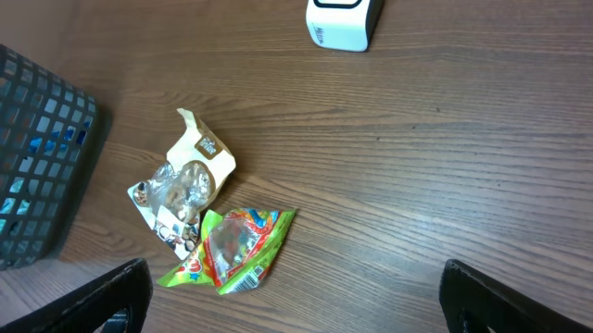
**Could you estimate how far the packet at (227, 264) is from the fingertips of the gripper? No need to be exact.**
31cm

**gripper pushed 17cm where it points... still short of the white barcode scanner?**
yep

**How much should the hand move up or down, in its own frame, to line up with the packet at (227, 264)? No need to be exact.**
20cm down

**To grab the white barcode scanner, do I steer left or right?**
right

